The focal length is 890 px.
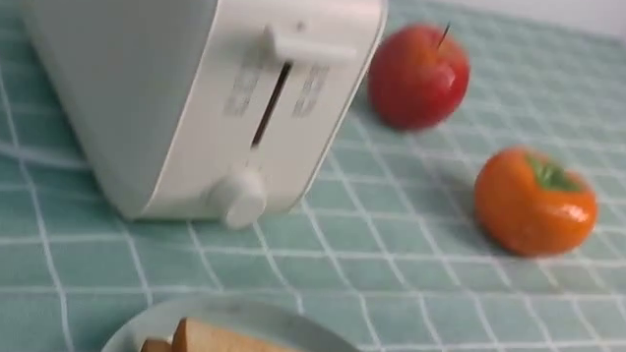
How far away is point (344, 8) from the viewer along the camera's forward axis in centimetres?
46.3

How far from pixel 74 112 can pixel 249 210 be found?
0.389 ft

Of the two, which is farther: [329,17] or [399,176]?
[399,176]

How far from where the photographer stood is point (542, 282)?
67.3cm

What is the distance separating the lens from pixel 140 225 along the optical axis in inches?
20.14

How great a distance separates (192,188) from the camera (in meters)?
0.484

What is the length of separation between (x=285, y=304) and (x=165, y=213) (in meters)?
0.093

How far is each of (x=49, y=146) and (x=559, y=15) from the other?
733mm

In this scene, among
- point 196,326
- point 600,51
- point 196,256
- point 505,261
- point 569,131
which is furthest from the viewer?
point 600,51

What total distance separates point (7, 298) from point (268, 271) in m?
0.167

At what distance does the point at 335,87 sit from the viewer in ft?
1.598

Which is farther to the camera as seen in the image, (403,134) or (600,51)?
(600,51)

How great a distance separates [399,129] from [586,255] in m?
0.179

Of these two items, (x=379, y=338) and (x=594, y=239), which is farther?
(x=594, y=239)

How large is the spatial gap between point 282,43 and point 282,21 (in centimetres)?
1.3

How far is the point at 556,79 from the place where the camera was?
1021 millimetres

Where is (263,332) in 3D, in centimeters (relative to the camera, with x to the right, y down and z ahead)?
(-2.7, 8.5, 47.6)

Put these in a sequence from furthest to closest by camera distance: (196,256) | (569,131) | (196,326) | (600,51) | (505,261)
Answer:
(600,51)
(569,131)
(505,261)
(196,256)
(196,326)

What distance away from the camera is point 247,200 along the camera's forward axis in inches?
19.50

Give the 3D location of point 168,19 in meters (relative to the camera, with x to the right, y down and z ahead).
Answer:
(-0.070, -0.076, 0.432)

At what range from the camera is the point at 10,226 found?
1.526ft

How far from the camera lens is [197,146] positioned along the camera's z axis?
1.541 feet

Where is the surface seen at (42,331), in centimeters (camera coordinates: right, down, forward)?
(-13.1, 7.6, 41.9)
